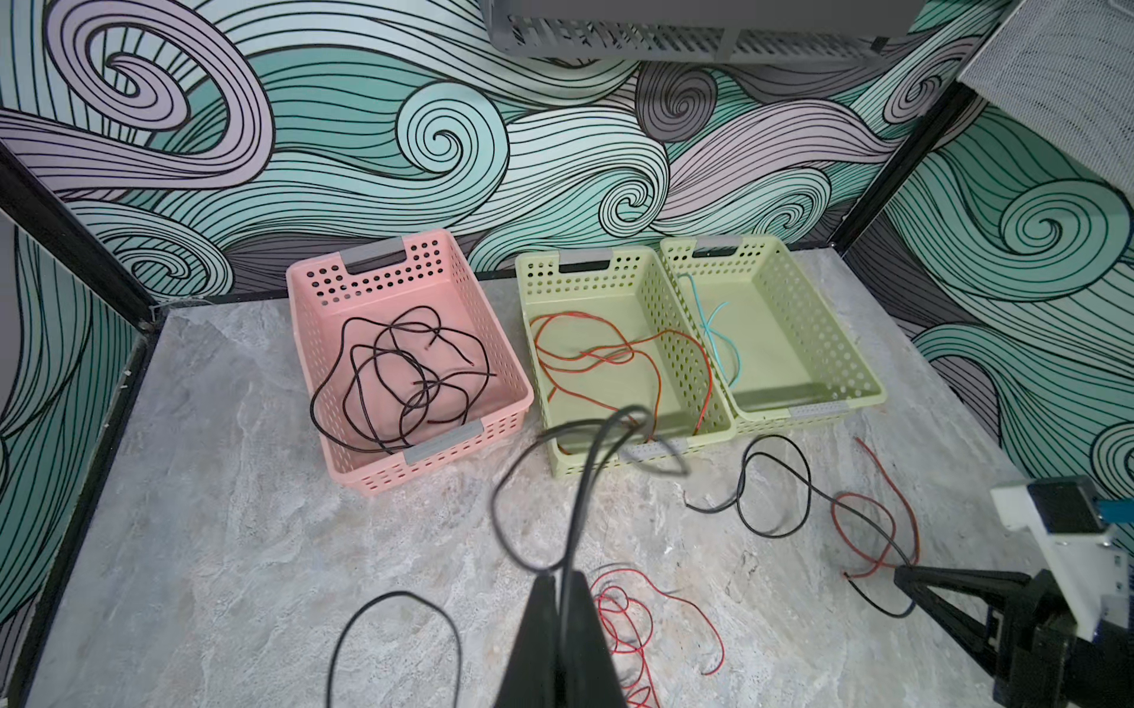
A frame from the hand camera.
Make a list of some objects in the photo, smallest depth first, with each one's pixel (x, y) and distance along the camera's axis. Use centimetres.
red cable: [612, 603], 41.2 cm
pink plastic basket: [380, 281], 56.7 cm
red cable: [624, 353], 58.0 cm
green plastic basket: [800, 366], 60.4 cm
green plastic basket: [629, 288], 63.7 cm

